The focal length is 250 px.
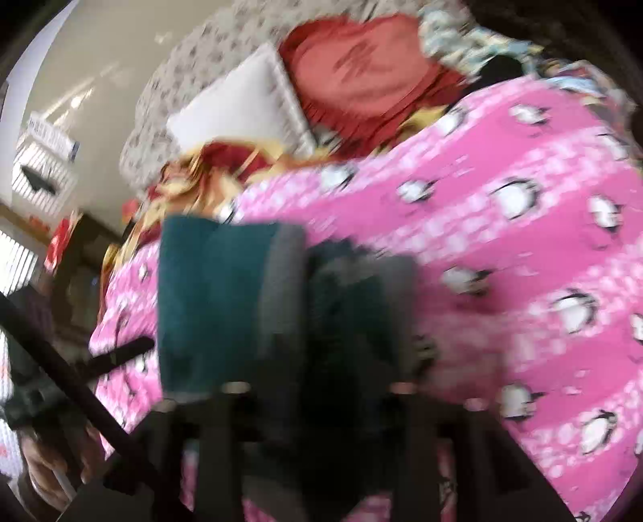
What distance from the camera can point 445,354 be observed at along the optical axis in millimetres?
146

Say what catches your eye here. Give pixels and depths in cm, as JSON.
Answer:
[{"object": "white pillow", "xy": [241, 108], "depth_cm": 47.6}]

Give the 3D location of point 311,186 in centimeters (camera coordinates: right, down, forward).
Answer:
(-0.7, -12.4, 32.6)

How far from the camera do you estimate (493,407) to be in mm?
132

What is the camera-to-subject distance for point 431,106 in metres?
0.324

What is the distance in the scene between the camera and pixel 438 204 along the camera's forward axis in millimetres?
254

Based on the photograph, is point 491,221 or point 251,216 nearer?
point 491,221

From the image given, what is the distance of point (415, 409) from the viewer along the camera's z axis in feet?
0.222

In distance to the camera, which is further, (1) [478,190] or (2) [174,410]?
(1) [478,190]

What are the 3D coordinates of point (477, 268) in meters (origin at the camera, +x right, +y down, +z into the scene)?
(0.152, -0.008, 0.198)

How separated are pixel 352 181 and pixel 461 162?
14.7 centimetres

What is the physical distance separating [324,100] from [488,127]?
407 mm

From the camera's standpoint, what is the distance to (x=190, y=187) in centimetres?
55.0

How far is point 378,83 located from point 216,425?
1.827 feet

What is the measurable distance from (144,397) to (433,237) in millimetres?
488

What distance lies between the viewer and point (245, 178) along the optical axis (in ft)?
1.570

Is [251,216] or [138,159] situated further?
[138,159]

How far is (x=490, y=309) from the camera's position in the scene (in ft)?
0.579
